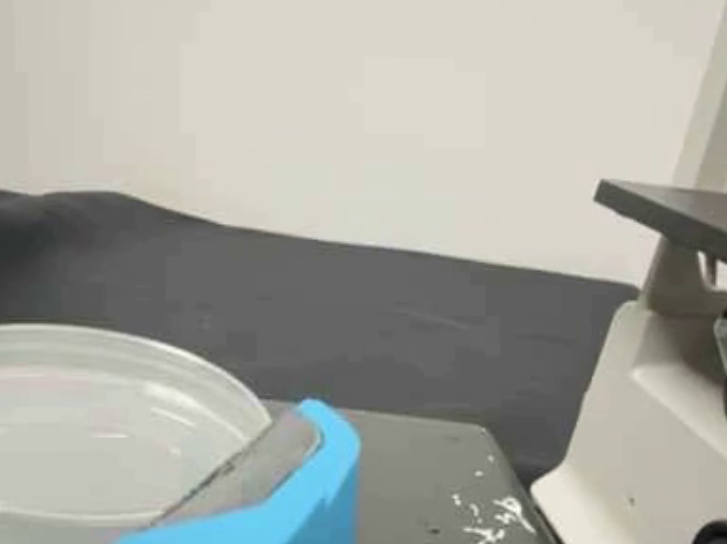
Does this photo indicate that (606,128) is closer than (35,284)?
No

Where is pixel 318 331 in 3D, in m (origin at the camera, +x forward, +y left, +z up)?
(0.548, 0.030, -0.040)

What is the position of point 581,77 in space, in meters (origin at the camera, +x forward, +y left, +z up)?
(0.943, -0.237, 0.211)

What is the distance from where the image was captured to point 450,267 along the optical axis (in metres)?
0.724

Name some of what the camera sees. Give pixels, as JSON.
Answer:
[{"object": "clear round petri dish", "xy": [37, 442]}]

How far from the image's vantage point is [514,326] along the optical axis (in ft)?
2.007

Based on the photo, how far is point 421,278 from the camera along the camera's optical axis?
678mm

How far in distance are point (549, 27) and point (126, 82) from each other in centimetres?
46.9

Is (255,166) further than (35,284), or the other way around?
(255,166)

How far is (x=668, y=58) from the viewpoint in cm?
93.5

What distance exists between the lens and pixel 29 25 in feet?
3.075

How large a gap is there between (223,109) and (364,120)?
0.161 meters

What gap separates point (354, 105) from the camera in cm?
95.8

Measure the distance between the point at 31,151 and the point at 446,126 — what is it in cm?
48.5

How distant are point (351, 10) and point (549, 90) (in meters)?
0.234

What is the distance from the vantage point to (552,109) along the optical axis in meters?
0.956

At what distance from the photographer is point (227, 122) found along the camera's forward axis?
96.7cm

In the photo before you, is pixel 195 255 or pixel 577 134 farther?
pixel 577 134
